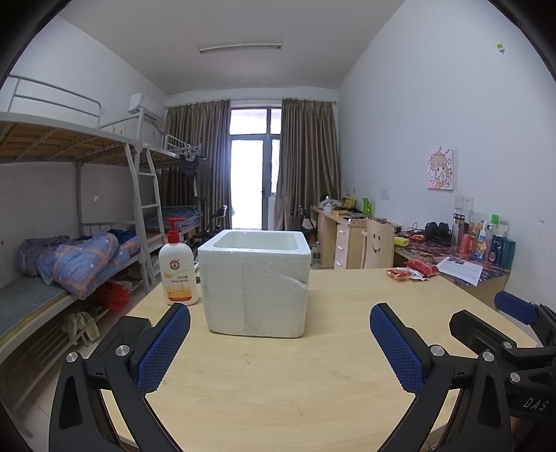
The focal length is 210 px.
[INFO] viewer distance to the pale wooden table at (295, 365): 27.7 centimeters
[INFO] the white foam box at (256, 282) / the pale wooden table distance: 14.0 centimeters
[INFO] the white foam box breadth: 17.0 centimeters
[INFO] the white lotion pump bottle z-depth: 40.1 centimeters
